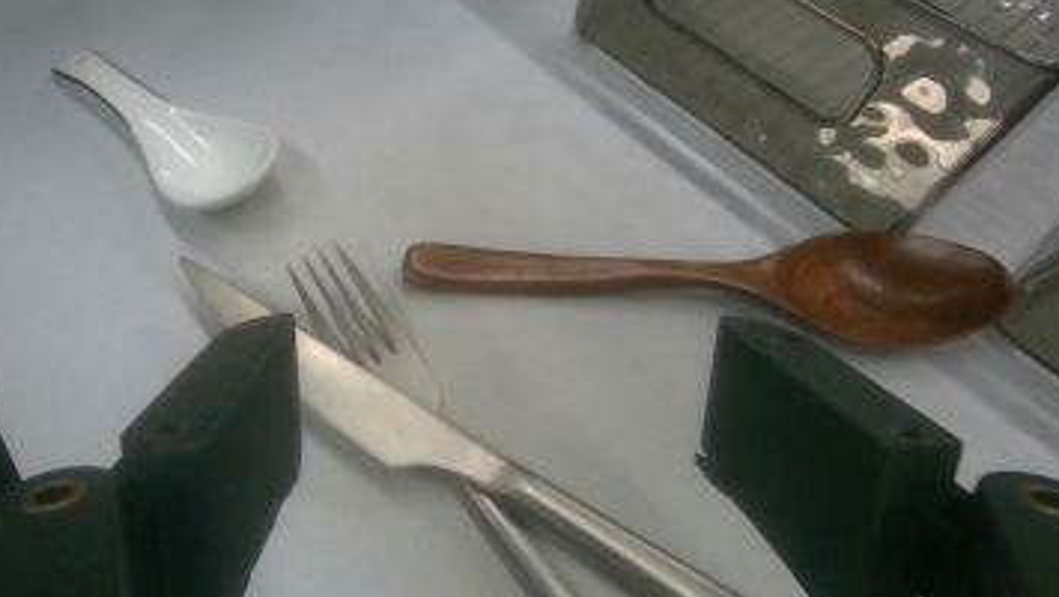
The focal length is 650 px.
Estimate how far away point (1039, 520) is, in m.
0.059
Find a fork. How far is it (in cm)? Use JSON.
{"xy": [362, 332], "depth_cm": 21.2}
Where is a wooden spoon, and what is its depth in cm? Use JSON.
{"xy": [890, 288], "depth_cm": 19.2}
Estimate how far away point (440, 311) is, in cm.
21.4
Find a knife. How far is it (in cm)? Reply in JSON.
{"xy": [395, 428], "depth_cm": 18.5}
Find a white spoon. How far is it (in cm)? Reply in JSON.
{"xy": [210, 153], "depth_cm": 24.1}
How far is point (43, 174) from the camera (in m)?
0.249
